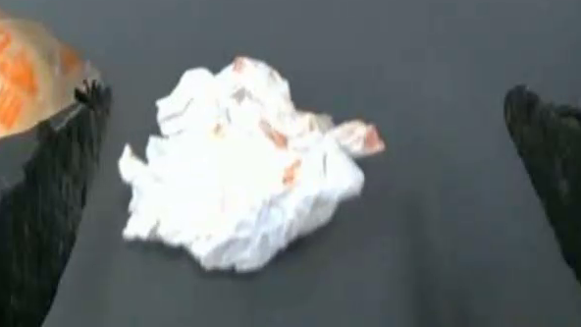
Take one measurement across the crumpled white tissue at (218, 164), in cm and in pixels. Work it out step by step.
True size ~ 6.5 cm
Endpoints: (159, 130), (324, 225)
Size in the image = sqrt((324 - 159)**2 + (225 - 130)**2) = 190 px
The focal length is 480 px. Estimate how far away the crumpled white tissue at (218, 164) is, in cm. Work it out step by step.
Distance from the camera = focal length * true size / size in the image = 480 * 6.5 / 190 = 16.4 cm
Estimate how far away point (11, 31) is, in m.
0.180
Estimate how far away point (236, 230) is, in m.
0.152
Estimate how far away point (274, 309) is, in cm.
15.4
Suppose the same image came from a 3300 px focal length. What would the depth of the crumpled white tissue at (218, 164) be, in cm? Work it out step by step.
Distance from the camera = focal length * true size / size in the image = 3300 * 6.5 / 190 = 112.9 cm
